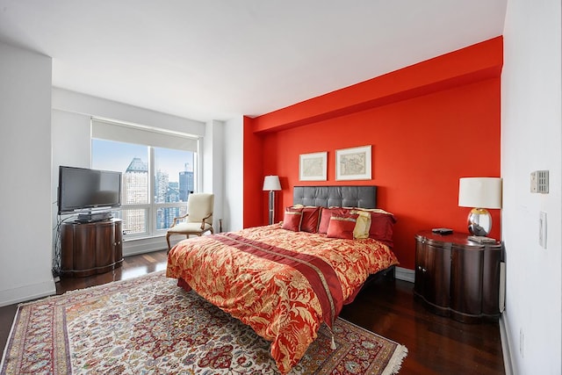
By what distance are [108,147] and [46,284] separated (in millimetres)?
2428

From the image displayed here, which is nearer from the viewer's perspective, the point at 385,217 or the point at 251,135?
the point at 385,217

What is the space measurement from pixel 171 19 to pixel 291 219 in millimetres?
2733

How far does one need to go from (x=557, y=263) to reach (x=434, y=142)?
2621mm

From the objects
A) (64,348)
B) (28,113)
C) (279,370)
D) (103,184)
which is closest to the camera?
(279,370)

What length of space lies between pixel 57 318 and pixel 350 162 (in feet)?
13.0

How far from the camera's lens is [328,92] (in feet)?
12.1

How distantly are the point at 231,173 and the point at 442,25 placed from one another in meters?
4.12

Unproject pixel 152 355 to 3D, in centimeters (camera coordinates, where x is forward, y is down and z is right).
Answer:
(179, 125, -96)

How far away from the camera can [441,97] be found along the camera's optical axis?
2.98 meters

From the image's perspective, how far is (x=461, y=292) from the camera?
7.30 feet

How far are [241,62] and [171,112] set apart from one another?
8.68 feet

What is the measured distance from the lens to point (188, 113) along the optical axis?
15.9ft

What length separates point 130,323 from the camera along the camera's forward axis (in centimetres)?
219

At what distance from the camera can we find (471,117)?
277cm

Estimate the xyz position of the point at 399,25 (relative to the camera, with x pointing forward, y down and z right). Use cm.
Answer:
(217, -147, 107)

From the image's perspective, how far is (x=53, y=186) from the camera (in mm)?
3594

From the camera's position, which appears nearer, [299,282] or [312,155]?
[299,282]

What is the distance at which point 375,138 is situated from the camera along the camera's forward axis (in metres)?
3.56

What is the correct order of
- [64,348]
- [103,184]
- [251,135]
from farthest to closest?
[251,135] → [103,184] → [64,348]

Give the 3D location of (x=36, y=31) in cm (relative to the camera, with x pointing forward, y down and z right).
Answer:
(232, -151, -236)

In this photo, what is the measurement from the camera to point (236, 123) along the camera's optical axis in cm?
508

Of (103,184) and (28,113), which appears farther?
(103,184)
